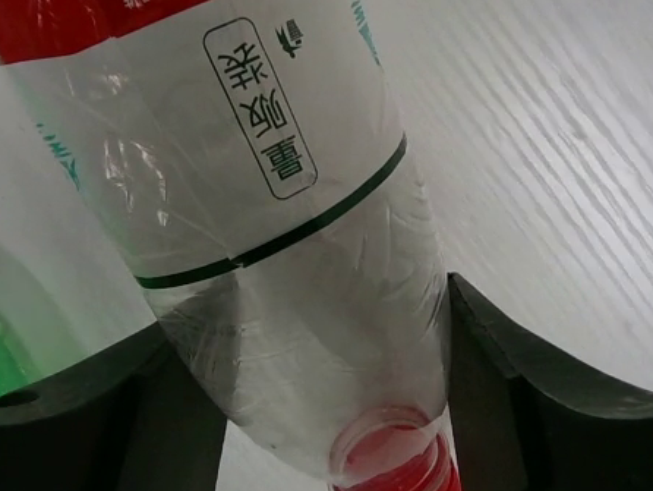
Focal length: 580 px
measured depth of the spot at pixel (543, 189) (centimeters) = 15
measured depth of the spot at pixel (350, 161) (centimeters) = 9
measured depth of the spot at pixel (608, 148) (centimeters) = 15
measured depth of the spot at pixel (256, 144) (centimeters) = 8
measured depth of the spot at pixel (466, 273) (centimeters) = 16
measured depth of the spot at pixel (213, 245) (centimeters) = 9
